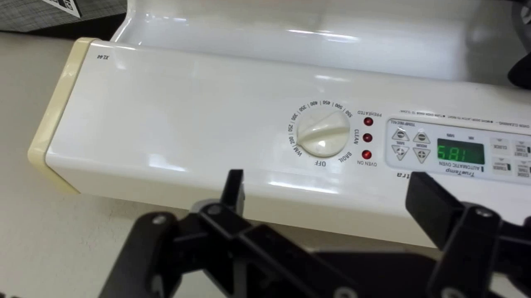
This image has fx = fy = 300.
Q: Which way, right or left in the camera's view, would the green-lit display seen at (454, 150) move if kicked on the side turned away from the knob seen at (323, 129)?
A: left
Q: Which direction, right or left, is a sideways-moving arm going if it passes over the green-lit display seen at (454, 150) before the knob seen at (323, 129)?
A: left
